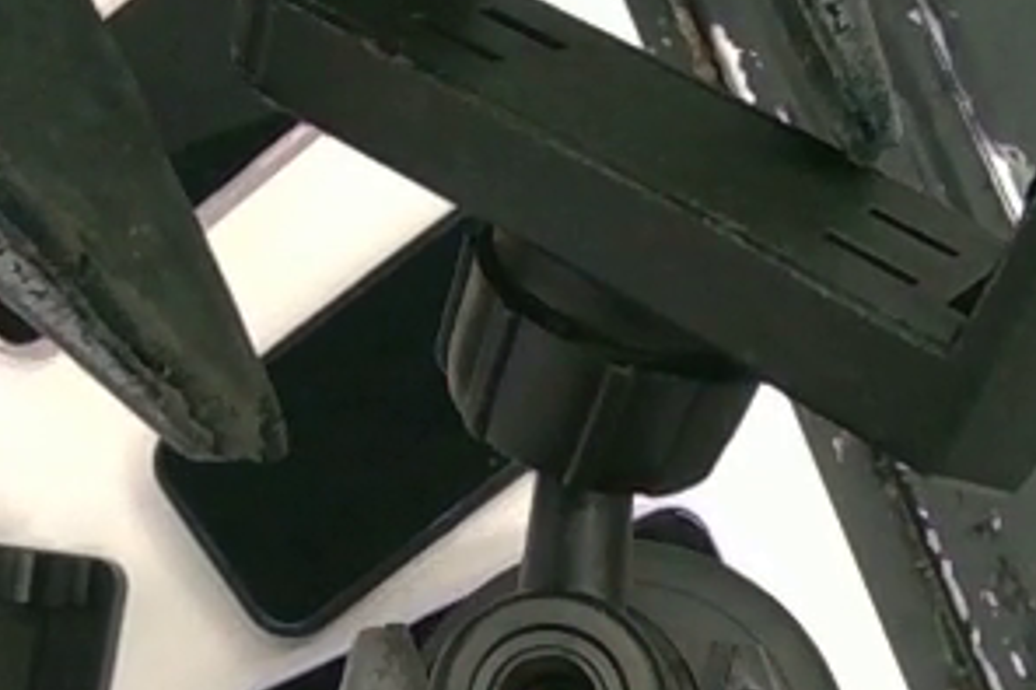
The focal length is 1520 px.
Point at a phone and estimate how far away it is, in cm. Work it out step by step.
Pixel: (313, 520)
Edge pixels: (289, 336), (441, 533)
Apparent size = √((441 − 289)² + (533 − 336)²) = 249 px
Physical size ≈ 7.5 cm
Depth = focal length × physical size ÷ apparent size = 1520 × 7.5 ÷ 249 = 45.8 cm
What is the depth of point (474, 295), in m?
0.118
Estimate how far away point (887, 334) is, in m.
0.098
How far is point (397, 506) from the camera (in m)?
0.439
